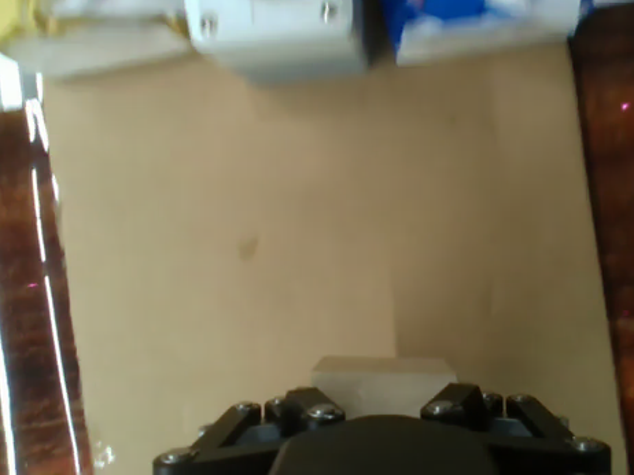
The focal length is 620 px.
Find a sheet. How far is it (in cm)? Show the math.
Pixel: (294, 214)
Edges: (69, 281), (596, 259)
Span in pixels = √((596 - 69)² + (281 - 259)²) = 527 px
Physical span ≈ 29.2 cm
Depth = focal length · physical span / span in pixels = 620 · 29.2 / 527 = 34.4 cm
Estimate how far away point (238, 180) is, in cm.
34.3
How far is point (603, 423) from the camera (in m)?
0.329
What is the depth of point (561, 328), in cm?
33.1
